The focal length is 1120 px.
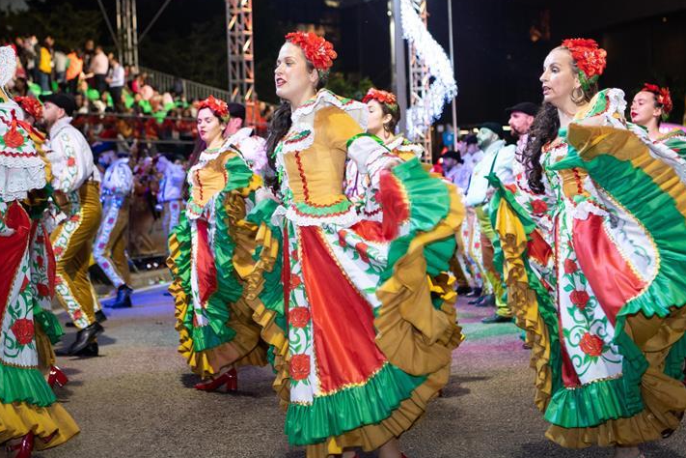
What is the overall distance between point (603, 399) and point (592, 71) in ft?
5.51

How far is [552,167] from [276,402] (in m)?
3.08

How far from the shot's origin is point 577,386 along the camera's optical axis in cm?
525

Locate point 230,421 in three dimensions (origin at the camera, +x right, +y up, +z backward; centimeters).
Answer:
(-70, -120, -695)

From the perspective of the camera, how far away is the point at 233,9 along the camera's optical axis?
2296 cm

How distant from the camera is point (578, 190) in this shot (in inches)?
209

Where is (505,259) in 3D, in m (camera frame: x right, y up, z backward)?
(1.02, -0.19, -7.02)

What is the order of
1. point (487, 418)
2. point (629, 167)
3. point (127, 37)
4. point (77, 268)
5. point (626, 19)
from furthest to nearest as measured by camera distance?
point (626, 19), point (127, 37), point (77, 268), point (487, 418), point (629, 167)

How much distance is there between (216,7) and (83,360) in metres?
29.8

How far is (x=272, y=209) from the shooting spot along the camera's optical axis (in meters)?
5.58

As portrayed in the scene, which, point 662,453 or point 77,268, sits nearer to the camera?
point 662,453

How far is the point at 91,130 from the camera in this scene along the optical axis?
20.4m

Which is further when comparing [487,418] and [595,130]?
[487,418]

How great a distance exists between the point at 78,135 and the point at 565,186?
5240 millimetres

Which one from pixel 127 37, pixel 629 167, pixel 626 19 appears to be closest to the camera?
pixel 629 167

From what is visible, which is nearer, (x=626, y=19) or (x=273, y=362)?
(x=273, y=362)

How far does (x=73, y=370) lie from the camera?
29.5 ft

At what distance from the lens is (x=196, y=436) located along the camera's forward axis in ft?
21.3

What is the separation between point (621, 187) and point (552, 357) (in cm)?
97

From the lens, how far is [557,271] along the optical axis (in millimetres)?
5410

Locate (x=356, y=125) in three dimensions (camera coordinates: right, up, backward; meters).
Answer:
(0.06, 0.50, -5.37)

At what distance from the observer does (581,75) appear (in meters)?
5.69

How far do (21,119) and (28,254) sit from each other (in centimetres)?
65
